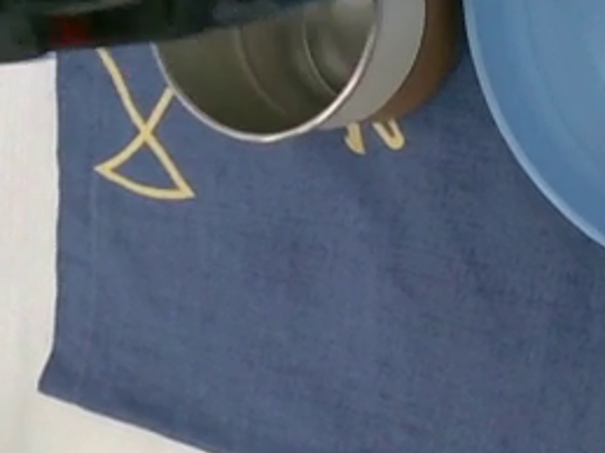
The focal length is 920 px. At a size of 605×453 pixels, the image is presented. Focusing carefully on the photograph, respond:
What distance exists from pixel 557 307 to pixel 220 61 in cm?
14.2

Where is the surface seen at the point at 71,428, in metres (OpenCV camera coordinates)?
(-0.114, 0.100, 0.455)

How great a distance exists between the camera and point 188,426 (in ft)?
1.335

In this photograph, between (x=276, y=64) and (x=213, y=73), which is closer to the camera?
(x=213, y=73)

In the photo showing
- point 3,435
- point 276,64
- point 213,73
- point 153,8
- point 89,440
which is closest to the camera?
point 153,8

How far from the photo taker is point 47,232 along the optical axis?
0.439 m

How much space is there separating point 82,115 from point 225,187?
2.98 inches

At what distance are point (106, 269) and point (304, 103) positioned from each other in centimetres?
14.5

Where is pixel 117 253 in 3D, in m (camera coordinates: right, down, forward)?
(-0.081, 0.013, 0.417)

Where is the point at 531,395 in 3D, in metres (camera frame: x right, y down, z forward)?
(0.085, 0.062, 0.329)

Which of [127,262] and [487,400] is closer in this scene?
[487,400]

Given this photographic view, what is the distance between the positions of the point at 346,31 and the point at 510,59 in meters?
0.063

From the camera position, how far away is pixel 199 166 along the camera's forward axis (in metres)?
0.389

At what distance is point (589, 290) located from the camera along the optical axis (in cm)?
31.4

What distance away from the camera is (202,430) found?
0.404m

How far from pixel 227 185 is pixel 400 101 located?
0.321 feet

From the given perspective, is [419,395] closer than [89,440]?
Yes

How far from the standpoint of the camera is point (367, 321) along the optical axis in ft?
1.181

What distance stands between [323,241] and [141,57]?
0.353ft

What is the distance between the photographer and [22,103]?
17.09 inches

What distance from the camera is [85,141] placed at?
16.37 inches

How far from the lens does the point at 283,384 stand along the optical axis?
1.256 feet

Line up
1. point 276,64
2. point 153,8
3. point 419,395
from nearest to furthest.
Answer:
point 153,8 < point 276,64 < point 419,395
